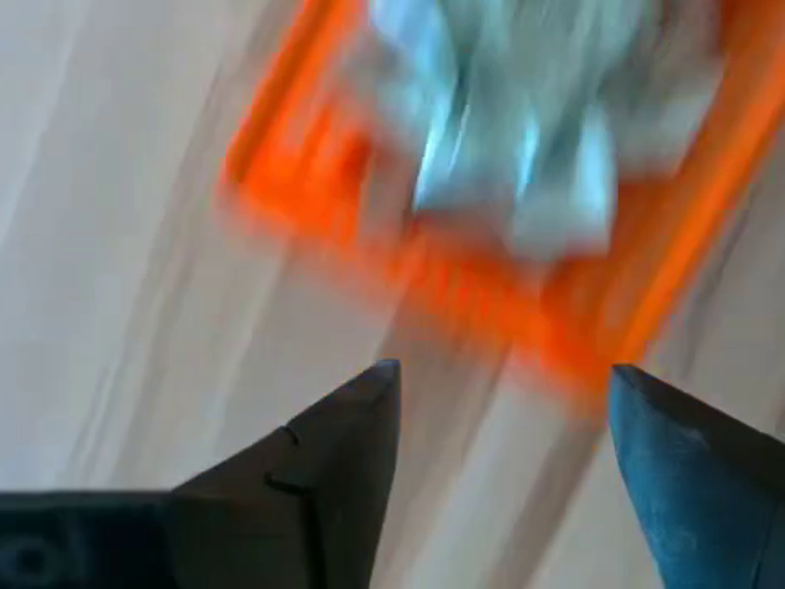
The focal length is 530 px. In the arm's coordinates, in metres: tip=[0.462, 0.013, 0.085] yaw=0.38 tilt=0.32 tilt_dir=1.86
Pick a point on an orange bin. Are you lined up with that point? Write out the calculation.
Orange bin: pixel (579, 321)
Spot straight below the gripper: (487, 348)
Gap right in the image ≈ 0.025 m
Gap up in the image ≈ 0.012 m
Image right, in the arm's axes = (cos(yaw), sin(yaw)) = (cos(0.38), sin(0.38)) = (0.929, 0.371)
Image up, in the arm's axes = (-sin(yaw), cos(yaw)) = (-0.371, 0.929)
Move = gap right * image right + gap up * image up = 0.025 * (0.929, 0.371) + 0.012 * (-0.371, 0.929) = (0.019, 0.020) m
Target = tip + move = (0.462, 0.013) + (0.019, 0.020) = (0.481, 0.033) m
Length of the move = sqrt(0.019^2 + 0.020^2) = 0.028 m
Lined up (within 0.02 m)? 0.028 >= 0.02, so no
